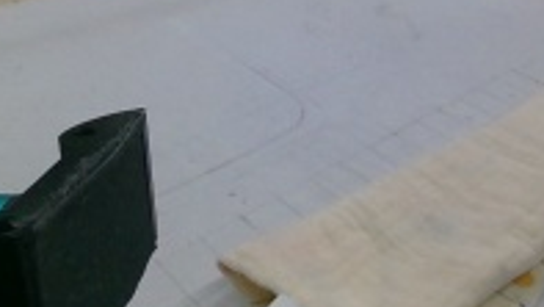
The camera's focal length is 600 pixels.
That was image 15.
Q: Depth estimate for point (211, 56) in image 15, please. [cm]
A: 36.3 centimeters
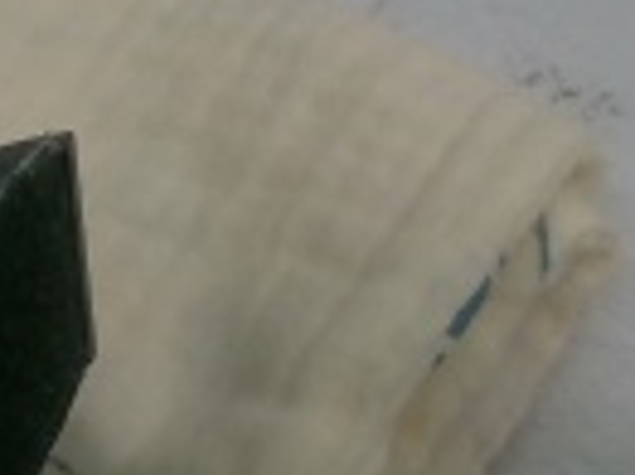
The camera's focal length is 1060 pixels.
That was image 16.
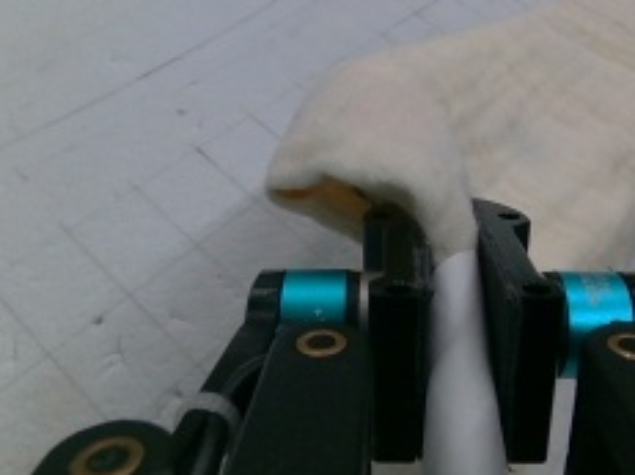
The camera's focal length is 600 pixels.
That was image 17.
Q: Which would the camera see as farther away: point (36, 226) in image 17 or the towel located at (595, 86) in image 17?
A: the towel located at (595, 86) in image 17
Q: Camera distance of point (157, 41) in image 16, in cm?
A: 15.2 centimeters
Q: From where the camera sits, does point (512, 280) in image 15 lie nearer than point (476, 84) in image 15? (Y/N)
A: Y
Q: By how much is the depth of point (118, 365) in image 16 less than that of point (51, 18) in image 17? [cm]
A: 6.9 centimeters
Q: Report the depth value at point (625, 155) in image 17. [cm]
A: 16.9 centimeters
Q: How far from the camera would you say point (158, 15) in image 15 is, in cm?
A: 40.9 centimeters
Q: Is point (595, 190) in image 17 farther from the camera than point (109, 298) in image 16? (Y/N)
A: Y
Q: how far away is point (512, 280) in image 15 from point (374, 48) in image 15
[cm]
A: 20.4 centimeters
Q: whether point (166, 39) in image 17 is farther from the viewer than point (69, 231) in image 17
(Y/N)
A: Y
